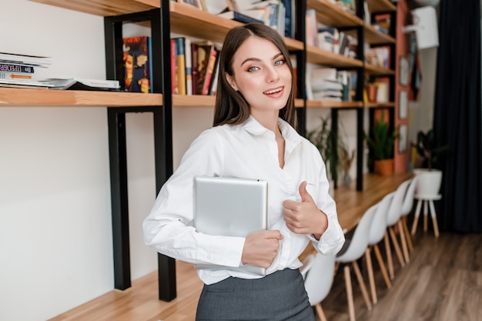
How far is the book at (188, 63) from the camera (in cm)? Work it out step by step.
Edges: (187, 38), (189, 95)
True span: about 24.8 cm
Span in pixels = sqrt((189 - 187)^2 + (95 - 38)^2) = 57 px
Focal length: about 460 px
Depth = focal length * true span / span in pixels = 460 * 24.8 / 57 = 200.1 cm
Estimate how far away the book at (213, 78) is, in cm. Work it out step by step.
Edges: (219, 56), (209, 95)
True span: about 18.8 cm
Span in pixels = sqrt((219 - 209)^2 + (95 - 56)^2) = 40 px
Depth = focal length * true span / span in pixels = 460 * 18.8 / 40 = 216.2 cm
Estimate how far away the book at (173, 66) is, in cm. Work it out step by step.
Edges: (172, 39), (174, 94)
True span: about 23.4 cm
Span in pixels = sqrt((174 - 172)^2 + (94 - 39)^2) = 55 px
Depth = focal length * true span / span in pixels = 460 * 23.4 / 55 = 195.7 cm
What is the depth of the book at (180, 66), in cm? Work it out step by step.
Edges: (179, 37), (181, 94)
True span: about 24.3 cm
Span in pixels = sqrt((181 - 179)^2 + (94 - 37)^2) = 57 px
Depth = focal length * true span / span in pixels = 460 * 24.3 / 57 = 196.1 cm
